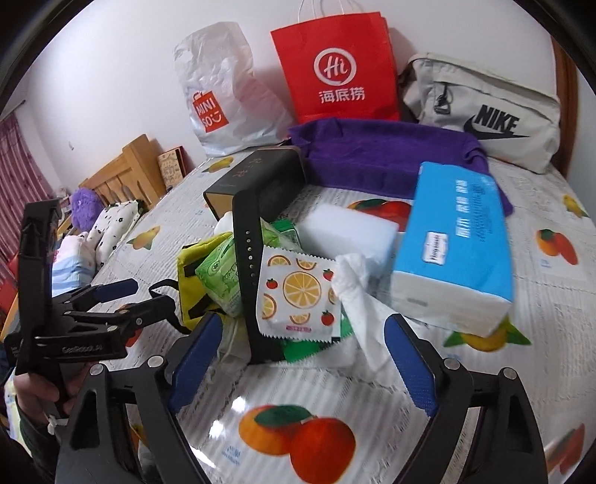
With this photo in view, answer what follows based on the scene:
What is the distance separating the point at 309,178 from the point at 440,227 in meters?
0.216

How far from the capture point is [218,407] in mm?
142

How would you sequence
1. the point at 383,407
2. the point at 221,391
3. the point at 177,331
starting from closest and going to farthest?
the point at 383,407 < the point at 221,391 < the point at 177,331

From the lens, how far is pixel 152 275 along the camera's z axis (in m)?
0.270

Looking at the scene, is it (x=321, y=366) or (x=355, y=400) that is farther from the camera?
(x=321, y=366)

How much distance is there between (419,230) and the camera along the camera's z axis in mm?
147

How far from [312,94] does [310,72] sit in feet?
0.166

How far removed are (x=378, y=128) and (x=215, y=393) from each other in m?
0.483

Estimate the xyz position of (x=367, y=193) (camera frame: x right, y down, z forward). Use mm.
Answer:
(84, -78, 282)

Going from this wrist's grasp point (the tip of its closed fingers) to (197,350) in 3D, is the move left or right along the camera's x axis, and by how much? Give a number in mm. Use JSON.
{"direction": "left", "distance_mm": 44}

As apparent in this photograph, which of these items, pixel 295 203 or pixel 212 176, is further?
pixel 212 176

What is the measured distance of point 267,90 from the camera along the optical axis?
0.416 m

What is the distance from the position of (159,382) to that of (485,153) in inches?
20.12

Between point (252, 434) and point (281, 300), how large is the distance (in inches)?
4.12

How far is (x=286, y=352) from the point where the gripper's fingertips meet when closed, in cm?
4.7

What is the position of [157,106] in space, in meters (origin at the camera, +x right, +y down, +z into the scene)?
(-0.578, -0.581, 0.632)

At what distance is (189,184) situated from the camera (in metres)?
0.463

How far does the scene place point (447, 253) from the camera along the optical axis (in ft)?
0.414

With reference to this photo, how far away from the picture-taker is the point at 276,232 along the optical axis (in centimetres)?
17.8

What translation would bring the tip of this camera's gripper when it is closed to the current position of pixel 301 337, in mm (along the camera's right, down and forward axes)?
(-2, 21, 21)

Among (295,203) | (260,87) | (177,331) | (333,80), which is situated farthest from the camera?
(260,87)

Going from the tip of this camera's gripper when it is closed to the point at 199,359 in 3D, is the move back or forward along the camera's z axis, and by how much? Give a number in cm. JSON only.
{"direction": "back", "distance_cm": 4.9}

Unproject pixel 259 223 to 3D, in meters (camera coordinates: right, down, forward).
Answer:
(-0.032, -0.022, 0.167)

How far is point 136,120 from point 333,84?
3.014 ft

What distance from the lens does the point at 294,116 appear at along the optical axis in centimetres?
48.7

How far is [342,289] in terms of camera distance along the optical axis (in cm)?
15.7

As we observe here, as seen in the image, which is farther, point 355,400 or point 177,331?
point 177,331
